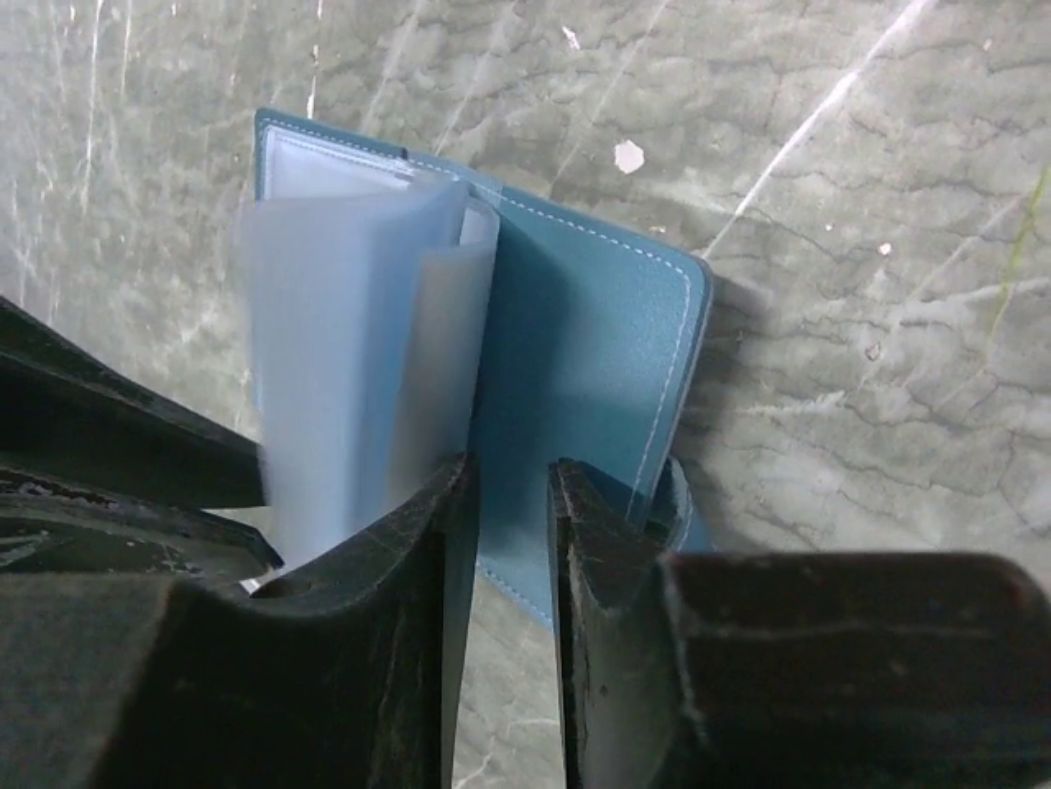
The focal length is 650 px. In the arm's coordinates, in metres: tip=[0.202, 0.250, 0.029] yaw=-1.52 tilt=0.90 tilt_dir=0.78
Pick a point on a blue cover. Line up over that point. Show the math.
Blue cover: pixel (592, 346)
Going straight down, the gripper lands at: (535, 458)
Error right in the image ~ 0.015 m
Error up in the image ~ 0.028 m
Image right, in the arm's axes = (cos(yaw), sin(yaw)) = (cos(-1.52), sin(-1.52)) = (0.051, -0.999)
Image up, in the arm's axes = (-sin(yaw), cos(yaw)) = (0.999, 0.051)
Move = error right * image right + error up * image up = 0.015 * (0.051, -0.999) + 0.028 * (0.999, 0.051) = (0.029, -0.014) m
Target = tip + move = (0.202, 0.250) + (0.029, -0.014) = (0.231, 0.236) m
Length of the move = sqrt(0.029**2 + (-0.014)**2) = 0.032 m
Lined up before moving (within 0.02 m)? 0.032 >= 0.02, so no
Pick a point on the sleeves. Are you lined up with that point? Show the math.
Sleeves: pixel (353, 314)
Going straight down, the gripper lands at: (535, 458)
Error right in the image ~ -0.011 m
Error up in the image ~ 0.037 m
Image right, in the arm's axes = (cos(yaw), sin(yaw)) = (cos(-1.52), sin(-1.52)) = (0.051, -0.999)
Image up, in the arm's axes = (-sin(yaw), cos(yaw)) = (0.999, 0.051)
Move = error right * image right + error up * image up = -0.011 * (0.051, -0.999) + 0.037 * (0.999, 0.051) = (0.036, 0.013) m
Target = tip + move = (0.202, 0.250) + (0.036, 0.013) = (0.238, 0.263) m
Length of the move = sqrt(0.036**2 + 0.013**2) = 0.038 m
Lined up (within 0.02 m)? 0.038 >= 0.02, so no
